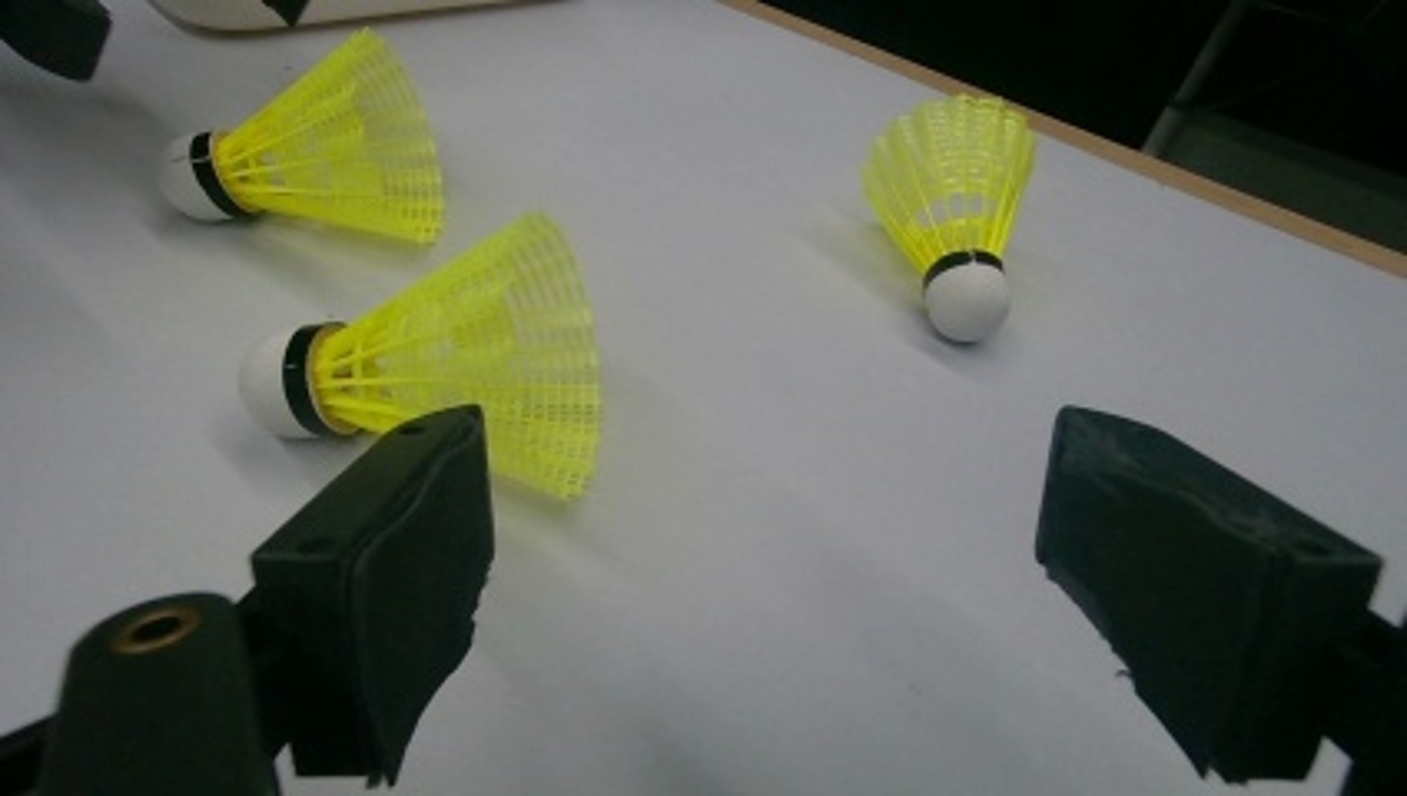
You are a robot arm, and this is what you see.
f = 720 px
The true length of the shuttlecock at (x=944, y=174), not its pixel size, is 7.4 cm.
